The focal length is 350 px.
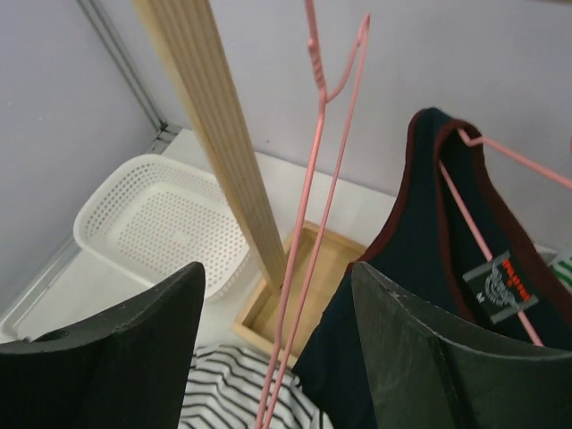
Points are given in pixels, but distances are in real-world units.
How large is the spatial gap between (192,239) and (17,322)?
37.8 centimetres

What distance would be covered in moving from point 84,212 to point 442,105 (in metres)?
0.67

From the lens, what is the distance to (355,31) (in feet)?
1.56

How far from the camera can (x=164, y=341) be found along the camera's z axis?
0.317 ft

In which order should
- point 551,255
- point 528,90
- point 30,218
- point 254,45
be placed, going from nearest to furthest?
point 551,255 < point 528,90 < point 254,45 < point 30,218

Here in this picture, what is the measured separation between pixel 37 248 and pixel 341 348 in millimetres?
710

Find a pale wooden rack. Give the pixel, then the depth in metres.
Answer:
(223, 134), 0.300 metres

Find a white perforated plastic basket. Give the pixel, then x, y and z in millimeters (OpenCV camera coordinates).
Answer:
(152, 232), at (-284, 32, 744)

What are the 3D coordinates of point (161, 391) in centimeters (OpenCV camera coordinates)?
(-3.4, 4.8, 9.5)

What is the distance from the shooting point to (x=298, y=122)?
68.7 cm

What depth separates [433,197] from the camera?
12.84 inches

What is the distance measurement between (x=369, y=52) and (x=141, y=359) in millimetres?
509

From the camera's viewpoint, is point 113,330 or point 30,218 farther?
point 30,218

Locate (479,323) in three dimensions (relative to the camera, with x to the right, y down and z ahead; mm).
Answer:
(160, 88, 287)

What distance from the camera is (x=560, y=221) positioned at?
56.9 centimetres

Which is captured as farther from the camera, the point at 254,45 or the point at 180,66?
the point at 254,45

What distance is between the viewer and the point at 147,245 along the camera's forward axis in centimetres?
72.9

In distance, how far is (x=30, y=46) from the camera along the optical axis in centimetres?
62.4

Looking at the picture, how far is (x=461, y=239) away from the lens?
0.30 meters

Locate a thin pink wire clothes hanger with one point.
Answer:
(299, 221)
